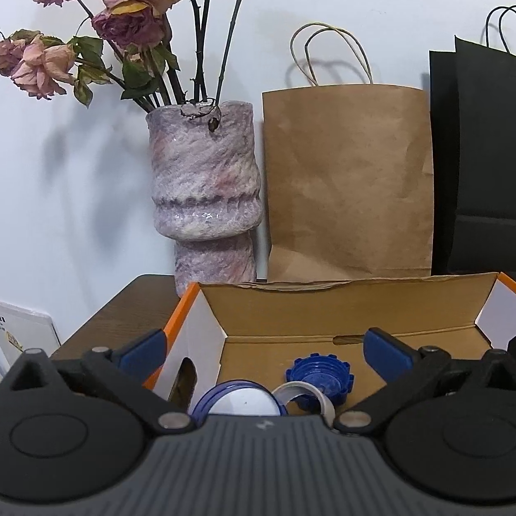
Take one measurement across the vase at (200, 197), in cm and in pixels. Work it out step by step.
Physical size ≈ 12.1 cm
Endpoints: (153, 201), (258, 193)
Apparent size = √((258 - 153)² + (201 - 193)²) = 105 px
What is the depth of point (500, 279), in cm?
26.9
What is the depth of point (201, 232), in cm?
32.4
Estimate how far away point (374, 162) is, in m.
0.326
